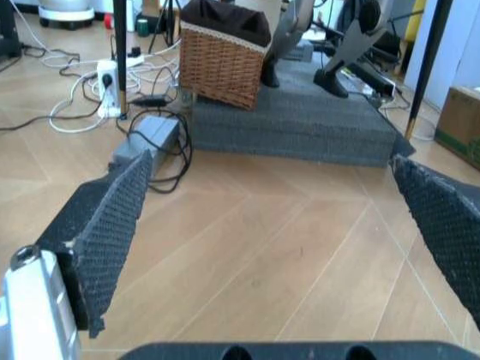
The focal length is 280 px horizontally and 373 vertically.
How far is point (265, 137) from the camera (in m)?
1.03
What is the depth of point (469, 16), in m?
1.45
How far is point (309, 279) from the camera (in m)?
0.66
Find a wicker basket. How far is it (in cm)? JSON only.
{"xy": [220, 64], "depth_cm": 98.6}
